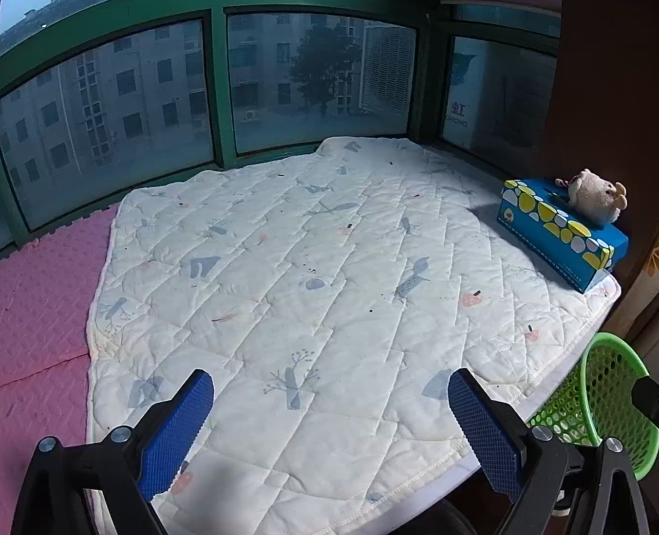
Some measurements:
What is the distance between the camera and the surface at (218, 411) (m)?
I'd estimate 0.229 m.
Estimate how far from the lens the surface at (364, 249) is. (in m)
The surface at (364, 249) sits about 0.415 m away.
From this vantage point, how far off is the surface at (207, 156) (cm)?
Estimated at 66.8 cm.
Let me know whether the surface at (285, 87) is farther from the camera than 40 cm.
yes
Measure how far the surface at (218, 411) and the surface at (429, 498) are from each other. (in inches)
Somewhere around 7.6 in.
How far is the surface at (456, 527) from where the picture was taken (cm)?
22.6 cm, roughly.
